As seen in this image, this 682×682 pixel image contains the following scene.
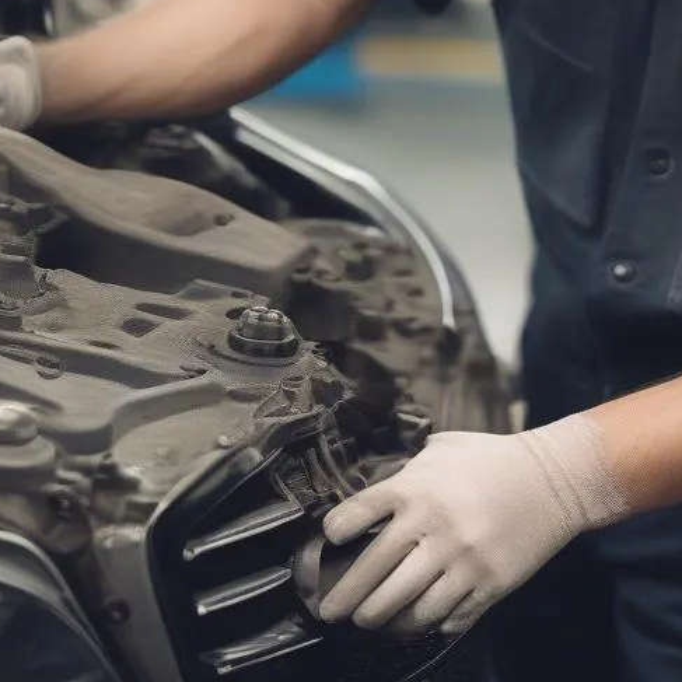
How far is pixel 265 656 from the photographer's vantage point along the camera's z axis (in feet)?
3.39

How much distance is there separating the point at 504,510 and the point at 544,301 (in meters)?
0.48

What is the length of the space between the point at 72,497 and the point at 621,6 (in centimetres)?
79

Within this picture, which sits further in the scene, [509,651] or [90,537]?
[509,651]

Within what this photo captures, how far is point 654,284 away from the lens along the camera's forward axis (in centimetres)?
145

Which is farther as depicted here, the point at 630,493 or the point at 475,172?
the point at 475,172

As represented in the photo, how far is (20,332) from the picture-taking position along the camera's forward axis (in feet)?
3.63

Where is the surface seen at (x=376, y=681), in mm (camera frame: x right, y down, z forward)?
(23, 233, 1120)

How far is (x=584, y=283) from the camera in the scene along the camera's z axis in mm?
1552

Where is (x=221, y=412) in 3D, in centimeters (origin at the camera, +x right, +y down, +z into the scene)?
(-8, 5, 108)

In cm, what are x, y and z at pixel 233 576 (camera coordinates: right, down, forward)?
(-7, 15, 103)

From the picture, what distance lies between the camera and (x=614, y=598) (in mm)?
1593

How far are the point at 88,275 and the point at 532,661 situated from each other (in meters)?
0.66

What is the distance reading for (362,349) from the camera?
4.81 feet

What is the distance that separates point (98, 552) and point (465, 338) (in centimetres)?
68

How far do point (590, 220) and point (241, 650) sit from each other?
2.15ft

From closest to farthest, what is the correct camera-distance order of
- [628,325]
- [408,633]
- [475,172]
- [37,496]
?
[37,496] → [408,633] → [628,325] → [475,172]

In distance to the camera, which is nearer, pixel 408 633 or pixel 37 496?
pixel 37 496

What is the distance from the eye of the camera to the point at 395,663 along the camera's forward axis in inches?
44.8

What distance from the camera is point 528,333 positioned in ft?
5.55

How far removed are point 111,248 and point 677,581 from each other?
616mm

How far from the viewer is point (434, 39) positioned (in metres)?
5.23

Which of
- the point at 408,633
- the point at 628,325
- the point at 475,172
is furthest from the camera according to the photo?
the point at 475,172
